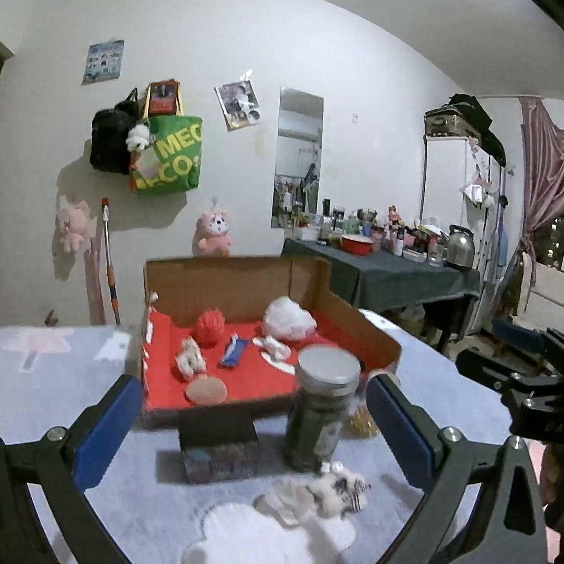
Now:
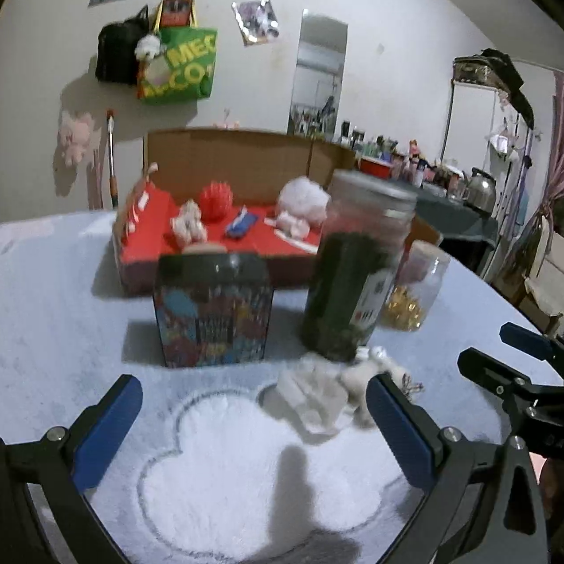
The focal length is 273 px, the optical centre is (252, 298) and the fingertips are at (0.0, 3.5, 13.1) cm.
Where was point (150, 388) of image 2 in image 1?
[180, 499]
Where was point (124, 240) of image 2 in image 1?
[144, 385]
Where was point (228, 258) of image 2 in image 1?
[227, 414]
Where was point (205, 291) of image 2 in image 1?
[214, 448]
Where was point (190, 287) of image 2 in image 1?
[204, 446]
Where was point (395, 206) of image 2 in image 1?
[340, 387]
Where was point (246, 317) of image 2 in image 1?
[242, 459]
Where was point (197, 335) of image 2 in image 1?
[210, 468]
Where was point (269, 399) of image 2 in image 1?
[260, 503]
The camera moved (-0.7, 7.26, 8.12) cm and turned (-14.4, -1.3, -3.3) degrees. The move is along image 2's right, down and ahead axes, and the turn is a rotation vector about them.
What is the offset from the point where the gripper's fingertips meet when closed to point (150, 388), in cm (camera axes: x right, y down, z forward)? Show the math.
Match in image 1: (180, 499)
Lens distortion: too large to triangulate
Depth by eye ~ 15.4 cm
Right of the camera ~ -6.3 cm
Down from the camera ~ 5.6 cm
From the fingertips = (right, down, depth) - fingertips = (-6.3, 5.6, 15.4) - (0.0, 3.5, 13.1) = (-6.3, 2.1, 2.3) cm
If I closed now, would that point be between the fingertips? no
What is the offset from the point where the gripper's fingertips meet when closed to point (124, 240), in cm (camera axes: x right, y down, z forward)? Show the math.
Match in image 1: (144, 385)
Lens distortion: too large to triangulate
Depth by eye ~ 20.1 cm
Right of the camera ~ -10.3 cm
Down from the camera ~ -4.7 cm
From the fingertips = (right, down, depth) - fingertips = (-10.3, -4.7, 20.1) - (0.0, 3.5, 13.1) = (-10.3, -8.2, 7.0) cm
If I closed now, would that point be between the fingertips? no
